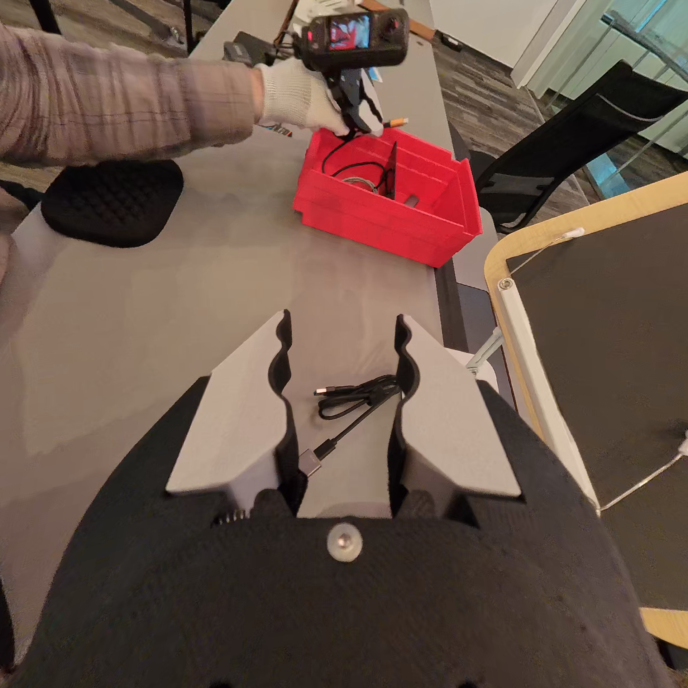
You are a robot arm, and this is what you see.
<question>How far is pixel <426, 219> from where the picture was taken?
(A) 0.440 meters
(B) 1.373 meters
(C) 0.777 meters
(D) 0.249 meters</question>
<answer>(A)</answer>
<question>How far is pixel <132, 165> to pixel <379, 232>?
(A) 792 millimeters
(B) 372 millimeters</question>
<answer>(B)</answer>
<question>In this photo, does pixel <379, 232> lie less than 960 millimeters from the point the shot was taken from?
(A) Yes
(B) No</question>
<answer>(A)</answer>
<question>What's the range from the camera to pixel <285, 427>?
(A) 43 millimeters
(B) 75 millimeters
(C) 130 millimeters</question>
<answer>(B)</answer>
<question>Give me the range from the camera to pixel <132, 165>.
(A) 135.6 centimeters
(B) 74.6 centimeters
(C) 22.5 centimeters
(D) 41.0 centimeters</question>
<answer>(D)</answer>
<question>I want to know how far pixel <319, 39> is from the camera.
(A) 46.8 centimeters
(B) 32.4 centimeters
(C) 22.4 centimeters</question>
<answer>(B)</answer>
